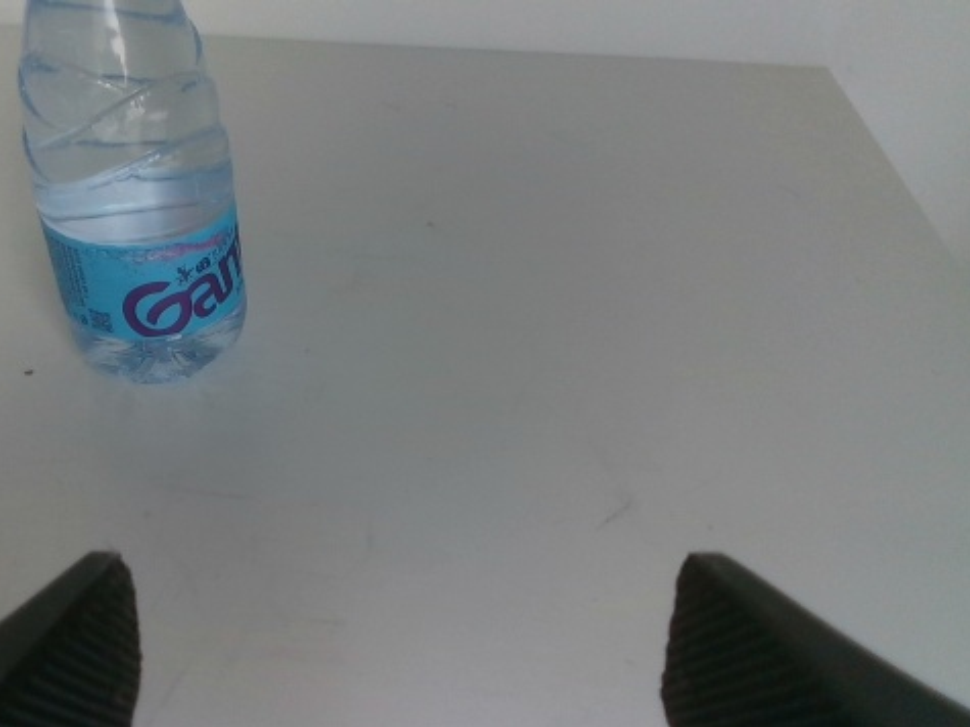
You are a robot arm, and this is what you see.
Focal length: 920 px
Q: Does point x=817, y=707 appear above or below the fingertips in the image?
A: below
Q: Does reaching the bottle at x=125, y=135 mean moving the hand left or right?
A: left
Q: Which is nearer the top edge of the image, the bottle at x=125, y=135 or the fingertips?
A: the bottle at x=125, y=135
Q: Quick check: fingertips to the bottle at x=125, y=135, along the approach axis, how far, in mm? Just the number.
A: 181
